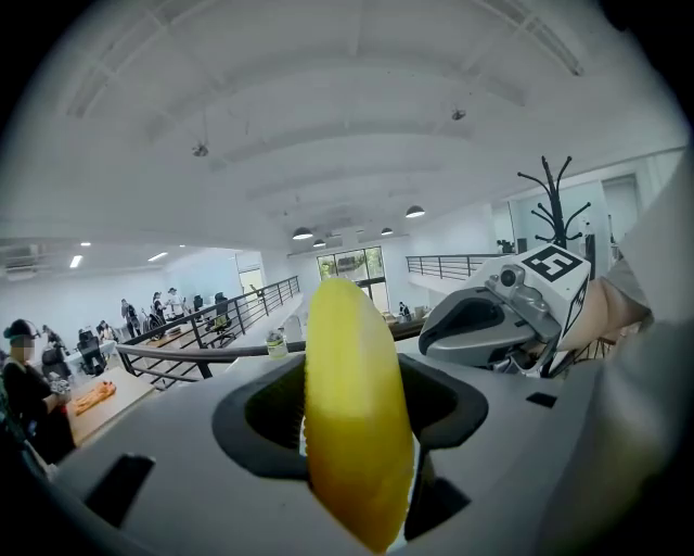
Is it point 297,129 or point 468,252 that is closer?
point 297,129

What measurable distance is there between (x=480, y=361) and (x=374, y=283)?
8.133m

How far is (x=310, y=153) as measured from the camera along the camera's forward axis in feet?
9.065

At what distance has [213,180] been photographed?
245.0 centimetres

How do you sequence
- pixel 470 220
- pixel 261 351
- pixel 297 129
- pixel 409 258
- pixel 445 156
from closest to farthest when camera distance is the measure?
pixel 261 351, pixel 297 129, pixel 445 156, pixel 470 220, pixel 409 258

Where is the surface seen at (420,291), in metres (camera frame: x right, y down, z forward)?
(3.732, 0.721, 7.959)

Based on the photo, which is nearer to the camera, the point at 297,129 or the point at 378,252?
the point at 297,129

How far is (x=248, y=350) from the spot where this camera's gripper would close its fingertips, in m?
0.913

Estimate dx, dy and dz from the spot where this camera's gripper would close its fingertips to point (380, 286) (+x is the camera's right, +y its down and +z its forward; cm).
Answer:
(165.0, 38.3, 802.6)

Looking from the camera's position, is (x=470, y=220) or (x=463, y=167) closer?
(x=463, y=167)

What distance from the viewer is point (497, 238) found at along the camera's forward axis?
3377 millimetres

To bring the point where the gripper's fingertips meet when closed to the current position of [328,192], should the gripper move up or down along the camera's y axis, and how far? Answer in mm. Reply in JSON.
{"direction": "up", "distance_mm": 2447}

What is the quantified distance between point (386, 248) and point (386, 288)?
200.7 centimetres

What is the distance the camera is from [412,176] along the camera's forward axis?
156.02 inches

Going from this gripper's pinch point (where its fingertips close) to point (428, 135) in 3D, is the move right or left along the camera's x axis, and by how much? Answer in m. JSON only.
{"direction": "right", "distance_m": 1.639}

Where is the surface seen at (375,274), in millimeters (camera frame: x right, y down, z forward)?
(1415, -162, 8018)

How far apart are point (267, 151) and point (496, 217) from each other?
553.8cm

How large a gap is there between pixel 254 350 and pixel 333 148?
139.29 inches

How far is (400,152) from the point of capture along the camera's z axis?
3.048 meters

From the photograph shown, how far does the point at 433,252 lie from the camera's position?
234.72 inches

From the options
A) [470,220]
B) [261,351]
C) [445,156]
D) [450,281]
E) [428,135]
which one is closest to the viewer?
[261,351]

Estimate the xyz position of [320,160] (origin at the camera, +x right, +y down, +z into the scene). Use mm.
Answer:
(-560, -2469, 3005)

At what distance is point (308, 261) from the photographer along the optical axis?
310.08 inches

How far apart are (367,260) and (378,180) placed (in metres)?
4.278

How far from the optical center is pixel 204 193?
92.72 inches

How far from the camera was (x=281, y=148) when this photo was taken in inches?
95.37

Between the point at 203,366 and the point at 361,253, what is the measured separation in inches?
296.58
